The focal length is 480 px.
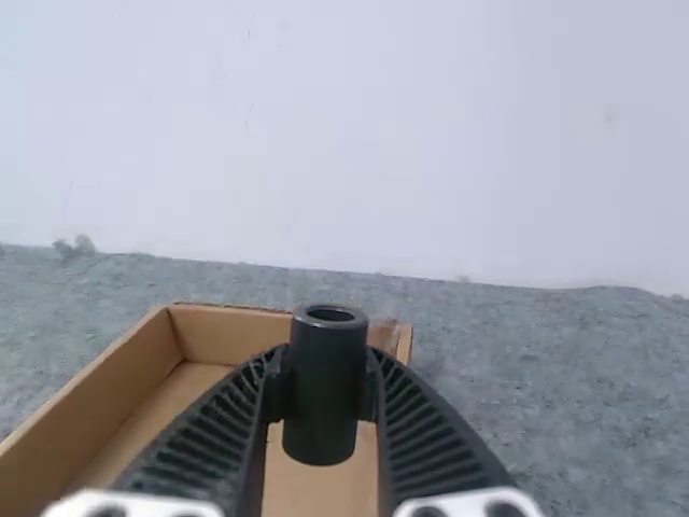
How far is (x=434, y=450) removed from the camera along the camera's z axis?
0.086 metres

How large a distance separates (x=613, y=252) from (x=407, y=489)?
1.403ft

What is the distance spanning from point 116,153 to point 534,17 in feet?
1.216

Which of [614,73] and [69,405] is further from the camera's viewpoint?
[614,73]

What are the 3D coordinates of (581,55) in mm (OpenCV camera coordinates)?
(173, -155, 370)

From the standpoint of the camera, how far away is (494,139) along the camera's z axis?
0.405m

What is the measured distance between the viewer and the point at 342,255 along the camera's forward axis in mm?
470

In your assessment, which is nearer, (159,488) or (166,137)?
(159,488)

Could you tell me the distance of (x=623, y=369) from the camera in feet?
1.140

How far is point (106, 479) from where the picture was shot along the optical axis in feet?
0.819

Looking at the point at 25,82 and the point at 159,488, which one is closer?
the point at 159,488

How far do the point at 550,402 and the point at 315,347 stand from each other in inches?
10.11

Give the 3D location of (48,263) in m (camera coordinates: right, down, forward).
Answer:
(-0.302, 0.004, 0.481)

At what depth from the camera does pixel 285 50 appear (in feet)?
1.254

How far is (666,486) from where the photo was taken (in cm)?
26.0

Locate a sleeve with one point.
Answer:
(325, 414)

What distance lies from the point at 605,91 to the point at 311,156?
24.1 cm

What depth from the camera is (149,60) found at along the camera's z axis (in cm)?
40.0
